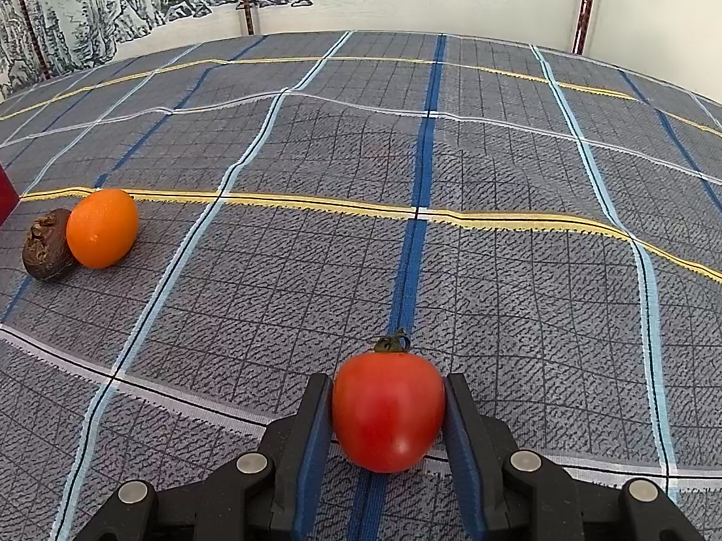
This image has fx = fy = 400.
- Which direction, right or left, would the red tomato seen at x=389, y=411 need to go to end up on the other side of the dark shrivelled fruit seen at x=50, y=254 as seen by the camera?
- Left.
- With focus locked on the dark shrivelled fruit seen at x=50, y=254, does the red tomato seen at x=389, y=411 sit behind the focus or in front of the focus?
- In front of the focus.
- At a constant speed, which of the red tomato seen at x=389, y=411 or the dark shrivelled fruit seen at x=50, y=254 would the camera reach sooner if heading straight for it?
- The red tomato.
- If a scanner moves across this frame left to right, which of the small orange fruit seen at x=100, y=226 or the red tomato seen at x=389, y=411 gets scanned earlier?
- The small orange fruit.
